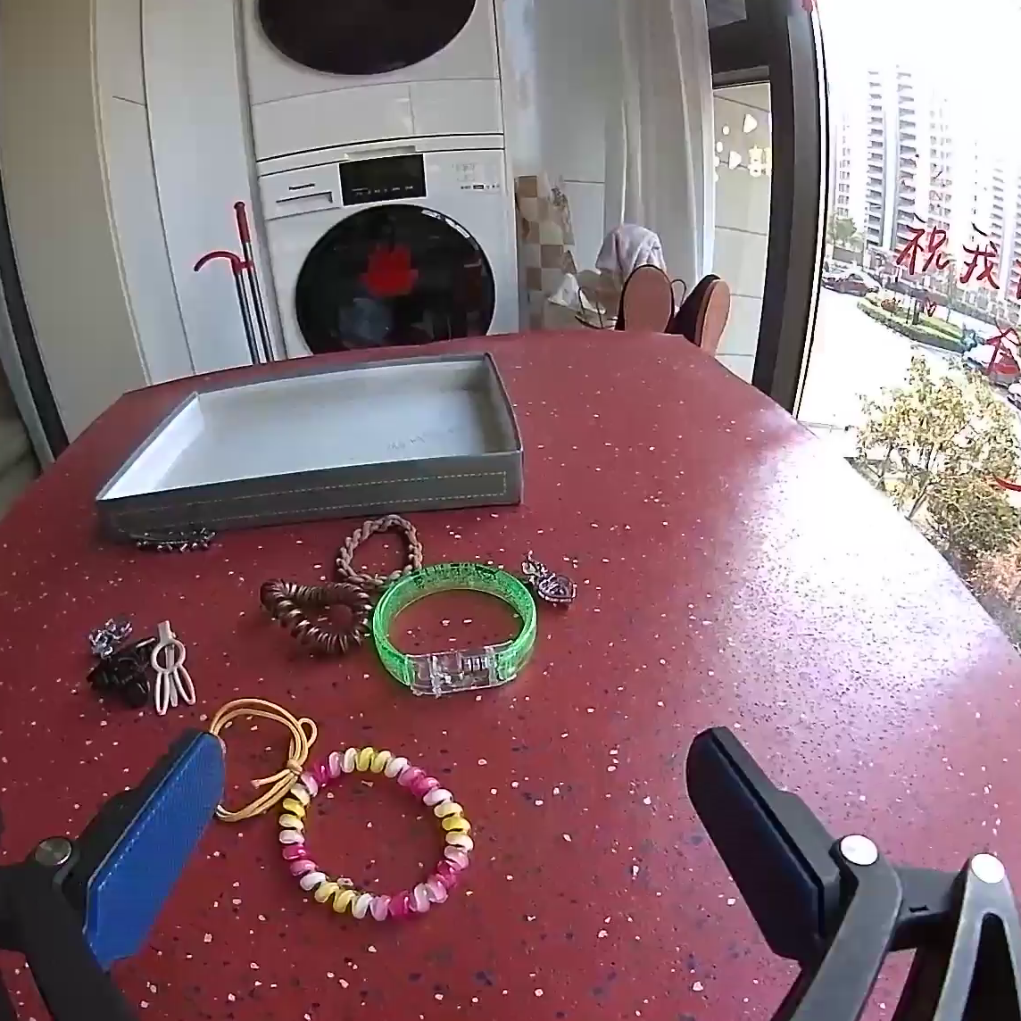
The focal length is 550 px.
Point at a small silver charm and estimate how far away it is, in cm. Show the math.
Pixel: (549, 585)
Opposite edges: (521, 566), (572, 600)
Apparent size = sqrt((572 - 521)**2 + (600 - 566)**2) = 61 px
Physical size ~ 3.2 cm
Depth = focal length * physical size / apparent size = 550 * 3.2 / 61 = 28.9 cm
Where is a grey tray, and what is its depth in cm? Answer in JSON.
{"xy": [311, 441], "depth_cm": 42.0}
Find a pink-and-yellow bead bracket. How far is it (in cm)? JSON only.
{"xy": [336, 892], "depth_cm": 15.8}
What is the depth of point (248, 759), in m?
0.208
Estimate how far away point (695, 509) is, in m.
0.324
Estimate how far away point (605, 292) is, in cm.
102.1
